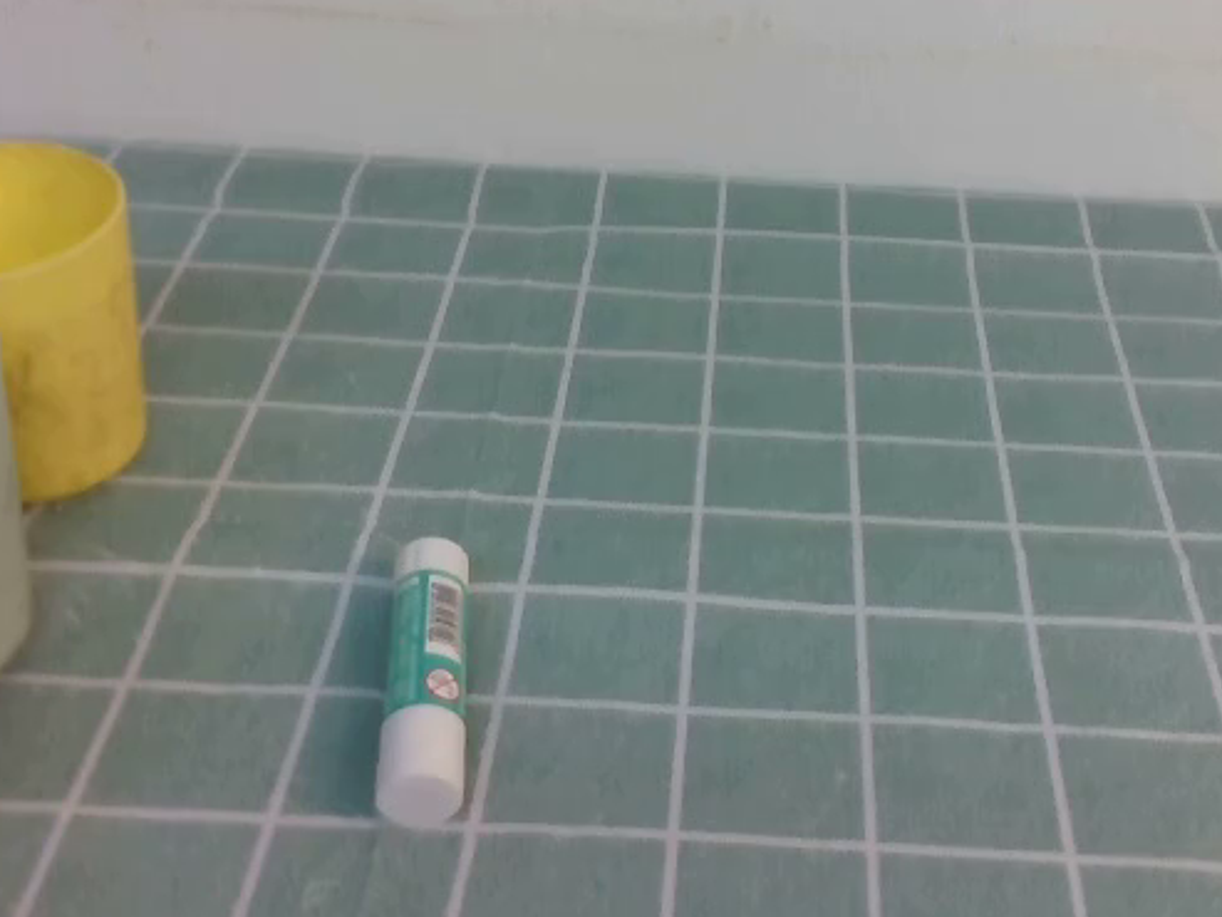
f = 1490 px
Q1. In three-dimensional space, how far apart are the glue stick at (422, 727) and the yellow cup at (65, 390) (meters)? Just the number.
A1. 0.151

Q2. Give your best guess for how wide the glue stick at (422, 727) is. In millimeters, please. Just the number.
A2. 19

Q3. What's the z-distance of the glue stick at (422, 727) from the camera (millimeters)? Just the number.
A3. 362

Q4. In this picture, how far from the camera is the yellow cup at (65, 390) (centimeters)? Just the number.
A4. 42.1

